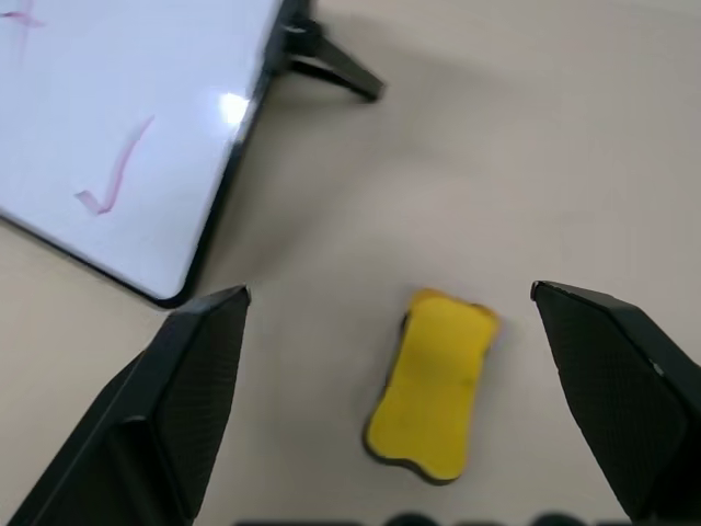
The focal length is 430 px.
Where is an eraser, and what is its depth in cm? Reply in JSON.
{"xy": [434, 385], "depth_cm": 15.8}
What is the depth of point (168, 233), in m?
0.185
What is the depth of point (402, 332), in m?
0.187
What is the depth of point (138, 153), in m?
0.187
